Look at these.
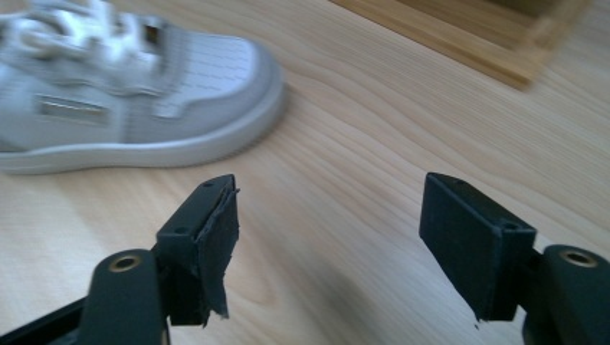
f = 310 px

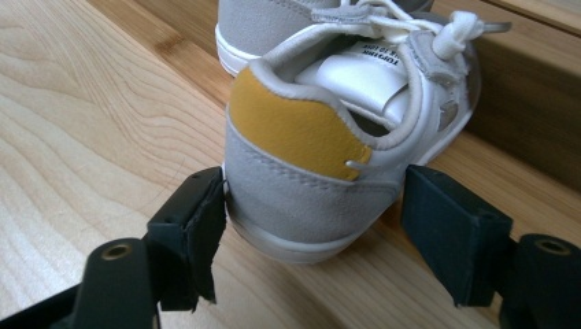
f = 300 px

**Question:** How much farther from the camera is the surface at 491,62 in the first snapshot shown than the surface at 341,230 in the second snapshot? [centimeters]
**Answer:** 11.6 cm.

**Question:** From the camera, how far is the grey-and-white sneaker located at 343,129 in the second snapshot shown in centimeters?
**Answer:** 7.1 cm.

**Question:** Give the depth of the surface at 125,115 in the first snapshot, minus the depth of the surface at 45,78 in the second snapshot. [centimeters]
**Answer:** -4.9 cm.

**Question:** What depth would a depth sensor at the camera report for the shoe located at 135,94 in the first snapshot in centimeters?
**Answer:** 14.1 cm.

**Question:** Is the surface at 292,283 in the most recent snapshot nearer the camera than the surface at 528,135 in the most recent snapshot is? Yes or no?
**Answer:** Yes.

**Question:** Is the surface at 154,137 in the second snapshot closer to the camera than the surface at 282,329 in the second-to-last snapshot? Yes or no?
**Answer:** No.

